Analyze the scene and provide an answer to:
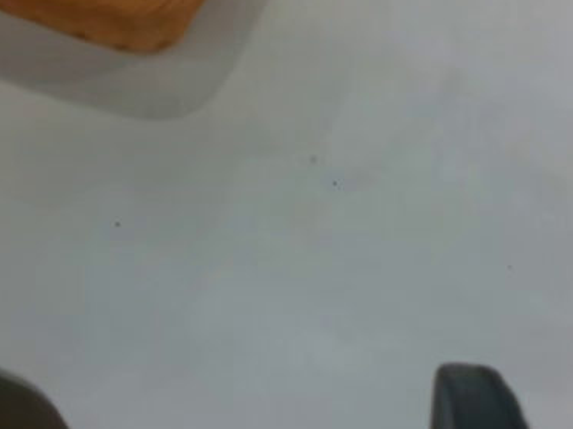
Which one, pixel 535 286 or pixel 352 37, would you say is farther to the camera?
pixel 352 37

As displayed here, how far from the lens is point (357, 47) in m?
0.512

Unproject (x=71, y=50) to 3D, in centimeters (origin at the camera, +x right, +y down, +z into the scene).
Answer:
(-11.5, -8.9, 49.8)

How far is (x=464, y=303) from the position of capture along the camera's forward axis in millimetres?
453

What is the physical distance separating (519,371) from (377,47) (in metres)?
0.187

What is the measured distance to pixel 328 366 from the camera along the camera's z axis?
1.427ft

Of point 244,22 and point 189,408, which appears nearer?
point 189,408

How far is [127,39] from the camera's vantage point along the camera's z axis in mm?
459

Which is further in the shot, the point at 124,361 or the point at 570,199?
the point at 570,199

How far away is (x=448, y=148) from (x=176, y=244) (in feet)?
0.487

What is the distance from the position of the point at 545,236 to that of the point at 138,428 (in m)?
0.217

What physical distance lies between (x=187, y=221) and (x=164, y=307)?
46 millimetres

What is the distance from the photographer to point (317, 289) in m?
0.450

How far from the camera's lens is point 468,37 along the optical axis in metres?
0.519

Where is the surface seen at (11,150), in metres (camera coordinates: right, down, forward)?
(-0.140, -0.033, 0.471)

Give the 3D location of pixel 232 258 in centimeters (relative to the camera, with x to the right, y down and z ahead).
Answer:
(-2.6, 2.1, 45.4)

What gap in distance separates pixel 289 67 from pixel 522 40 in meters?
0.128

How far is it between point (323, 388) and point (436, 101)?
0.549 feet

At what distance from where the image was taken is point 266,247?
458mm

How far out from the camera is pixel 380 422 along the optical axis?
426 mm

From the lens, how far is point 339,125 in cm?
49.0
